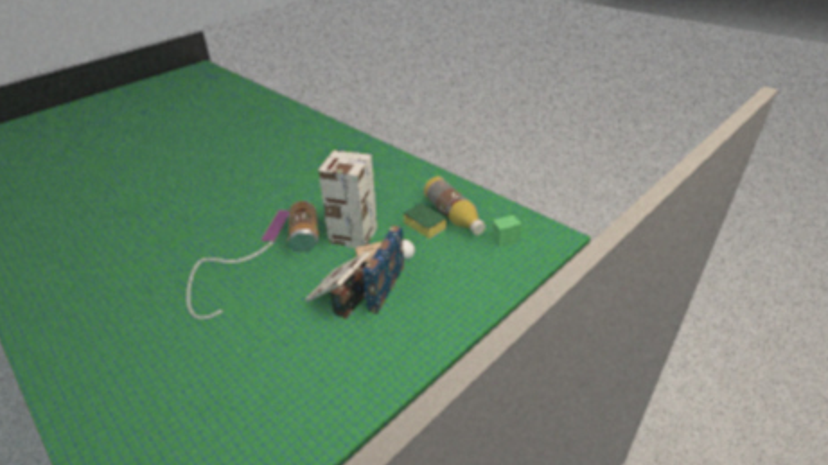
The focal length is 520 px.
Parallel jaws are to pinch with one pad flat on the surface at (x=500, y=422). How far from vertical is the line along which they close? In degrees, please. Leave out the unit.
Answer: 90
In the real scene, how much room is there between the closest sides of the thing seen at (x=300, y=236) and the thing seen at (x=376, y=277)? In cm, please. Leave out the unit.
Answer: 18.3
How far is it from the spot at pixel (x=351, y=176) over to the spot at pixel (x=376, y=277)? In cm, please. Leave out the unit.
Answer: 22.9
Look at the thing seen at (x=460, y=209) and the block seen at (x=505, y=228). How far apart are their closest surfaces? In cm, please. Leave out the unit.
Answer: 1.6
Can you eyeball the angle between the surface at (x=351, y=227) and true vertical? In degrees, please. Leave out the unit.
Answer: 0
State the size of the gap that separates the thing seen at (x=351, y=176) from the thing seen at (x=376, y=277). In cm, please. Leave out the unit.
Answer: 8.8
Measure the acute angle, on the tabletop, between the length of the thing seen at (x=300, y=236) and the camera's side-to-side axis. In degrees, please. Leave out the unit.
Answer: 79
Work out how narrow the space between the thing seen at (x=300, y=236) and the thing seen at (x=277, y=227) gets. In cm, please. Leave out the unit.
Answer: 2.7
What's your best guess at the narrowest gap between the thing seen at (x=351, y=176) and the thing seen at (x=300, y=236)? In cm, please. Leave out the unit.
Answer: 2.4
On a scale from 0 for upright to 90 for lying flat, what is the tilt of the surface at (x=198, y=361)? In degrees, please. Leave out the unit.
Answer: 90
